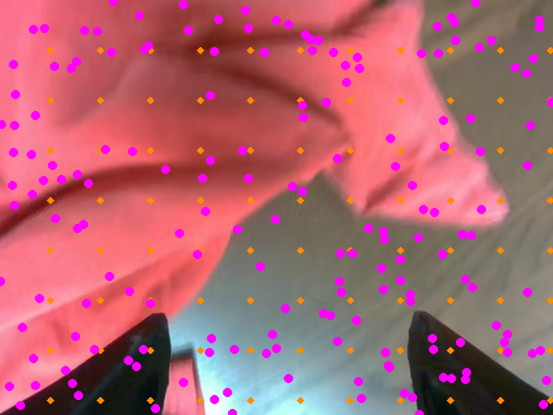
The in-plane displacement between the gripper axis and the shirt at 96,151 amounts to 12cm left and 1cm up.
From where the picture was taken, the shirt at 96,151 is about 23cm away.
